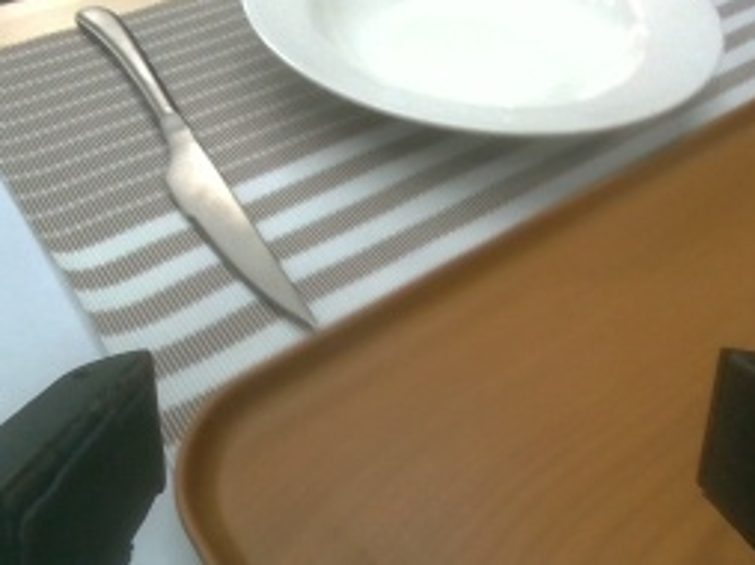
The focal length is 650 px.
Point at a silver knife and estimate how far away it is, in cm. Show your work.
Location: (203, 197)
Edge pixels: (169, 186), (209, 160)
Apparent size = √((209 - 169)² + (186 - 160)²) = 48 px
Physical size ≈ 1.9 cm
Depth = focal length · physical size / apparent size = 650 · 1.9 / 48 = 25.7 cm
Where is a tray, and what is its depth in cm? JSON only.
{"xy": [459, 530], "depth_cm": 17.2}
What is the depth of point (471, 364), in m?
0.20
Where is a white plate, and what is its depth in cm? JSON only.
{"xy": [497, 57], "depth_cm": 30.4}
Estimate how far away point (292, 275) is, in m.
0.23
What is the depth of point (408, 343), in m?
0.21
